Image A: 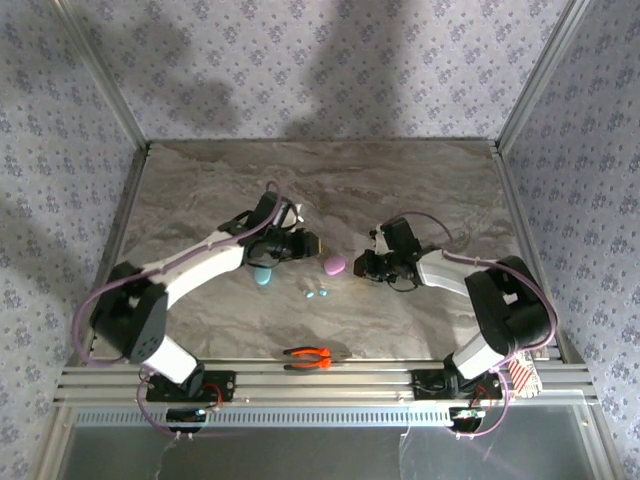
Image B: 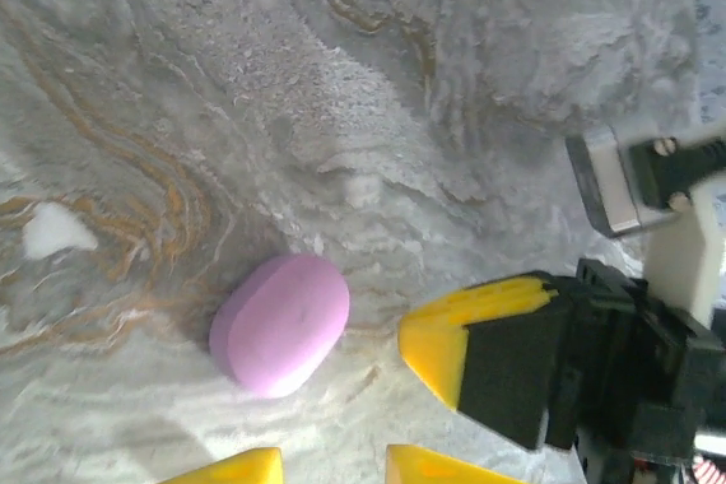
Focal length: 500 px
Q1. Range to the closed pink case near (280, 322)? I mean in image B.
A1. 7.2 inches

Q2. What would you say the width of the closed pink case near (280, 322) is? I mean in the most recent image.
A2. 2.3 inches

